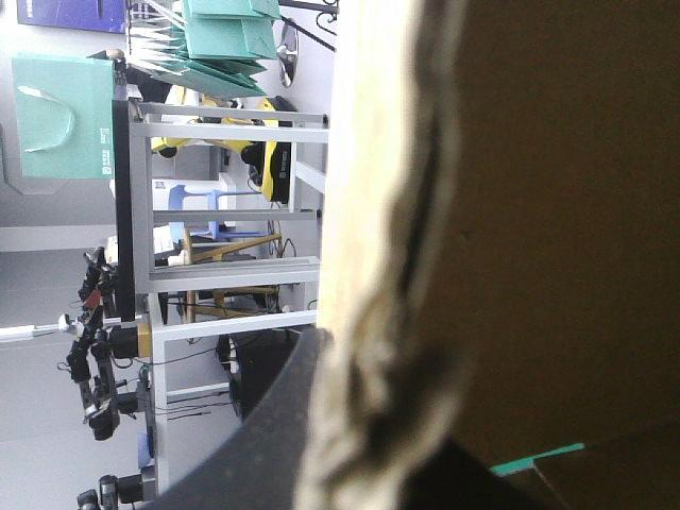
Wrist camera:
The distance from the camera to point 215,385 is 351 centimetres.
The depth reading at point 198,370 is 349 centimetres.
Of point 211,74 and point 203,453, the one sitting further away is point 203,453.
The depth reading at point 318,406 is 8 centimetres.
